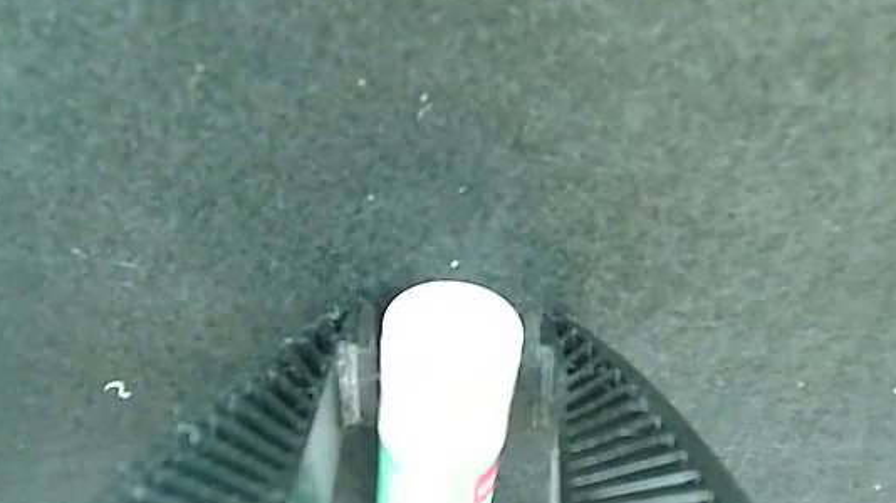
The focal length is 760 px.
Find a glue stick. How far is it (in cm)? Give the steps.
Position in the image: (450, 349)
Opposite edges: (379, 449), (498, 454)
Span in pixels = √((498 - 379)² + (454 - 449)²) = 119 px
Physical span ≈ 1.9 cm
Distance from the camera = focal length · physical span / span in pixels = 760 · 1.9 / 119 = 12.1 cm
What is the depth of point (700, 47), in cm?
10.8
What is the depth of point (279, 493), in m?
0.090
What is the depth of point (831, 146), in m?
0.113
